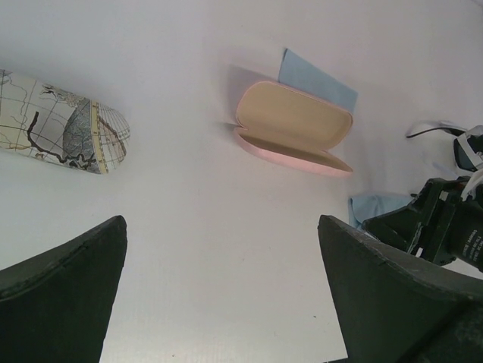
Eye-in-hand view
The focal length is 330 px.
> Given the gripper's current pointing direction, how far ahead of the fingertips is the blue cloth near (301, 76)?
Approx. 313 millimetres
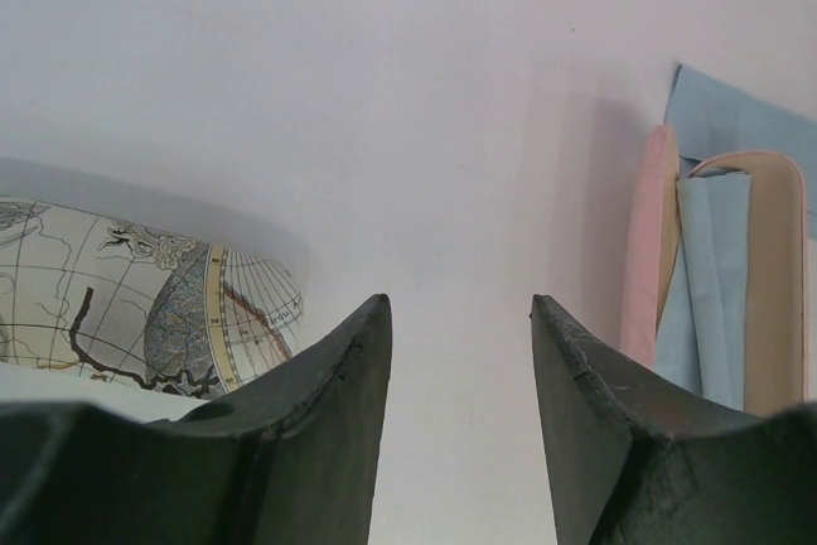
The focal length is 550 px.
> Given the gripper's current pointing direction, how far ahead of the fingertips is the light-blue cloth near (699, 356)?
Approx. 47 millimetres
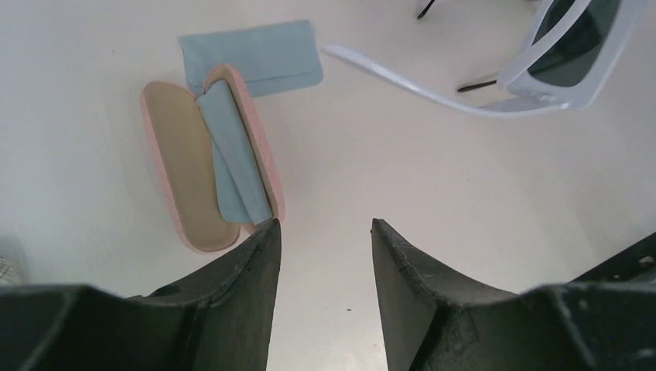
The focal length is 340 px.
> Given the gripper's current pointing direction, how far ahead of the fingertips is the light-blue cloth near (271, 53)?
Approx. 250 millimetres
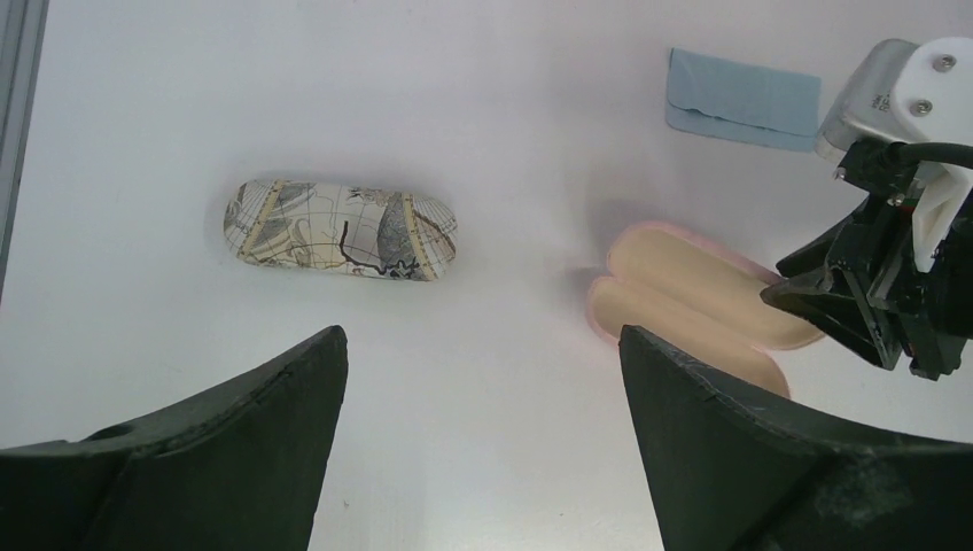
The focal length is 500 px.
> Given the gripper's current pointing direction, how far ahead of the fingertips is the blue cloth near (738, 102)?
Approx. 304 millimetres
